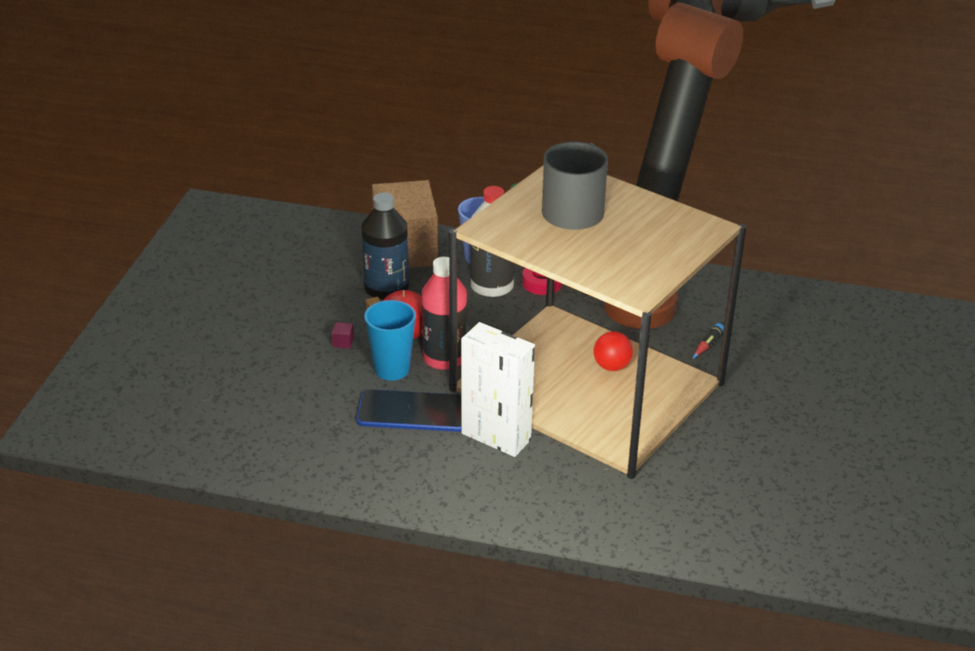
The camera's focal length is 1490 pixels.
* **measured distance the mug seen at (x=574, y=185) to the box seen at (x=497, y=389) (feet):** 1
* **camera depth of the cup seen at (x=391, y=338) (feet):** 7
* **the bottle seen at (x=385, y=249) observed depth (feet):** 7
